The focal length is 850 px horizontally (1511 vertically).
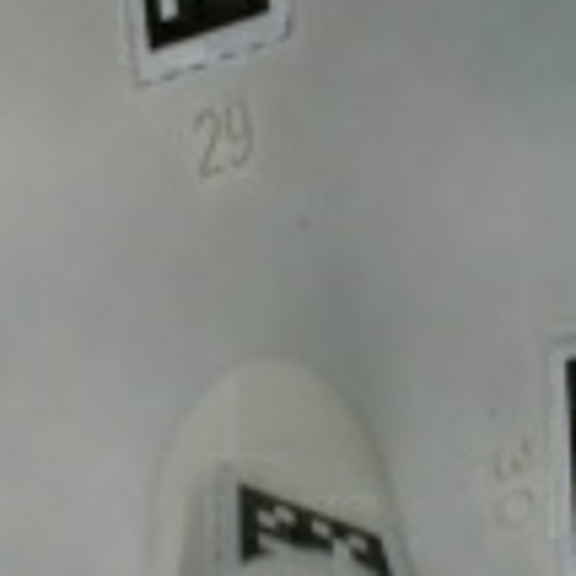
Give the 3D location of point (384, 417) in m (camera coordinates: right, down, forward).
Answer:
(0.017, 0.013, 0.151)

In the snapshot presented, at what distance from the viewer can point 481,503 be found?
0.504 ft

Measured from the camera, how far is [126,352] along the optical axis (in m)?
0.146

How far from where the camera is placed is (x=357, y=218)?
0.147m

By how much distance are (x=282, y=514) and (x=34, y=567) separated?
0.057 m

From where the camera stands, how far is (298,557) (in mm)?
96

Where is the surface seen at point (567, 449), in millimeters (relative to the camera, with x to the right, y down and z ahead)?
(49, 16, 153)

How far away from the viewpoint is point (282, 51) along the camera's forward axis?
14.3 cm

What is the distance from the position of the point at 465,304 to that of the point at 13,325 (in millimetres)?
78

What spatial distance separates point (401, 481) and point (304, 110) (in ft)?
0.134

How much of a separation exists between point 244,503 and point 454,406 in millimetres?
52

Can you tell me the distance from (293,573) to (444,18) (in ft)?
0.235

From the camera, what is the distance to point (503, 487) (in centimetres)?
15.3

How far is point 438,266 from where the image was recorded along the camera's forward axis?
0.488ft

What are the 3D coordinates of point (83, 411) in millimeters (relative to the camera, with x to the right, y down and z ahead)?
(-36, 12, 147)

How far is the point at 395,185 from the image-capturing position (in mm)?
147

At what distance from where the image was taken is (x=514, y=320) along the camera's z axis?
0.150 m
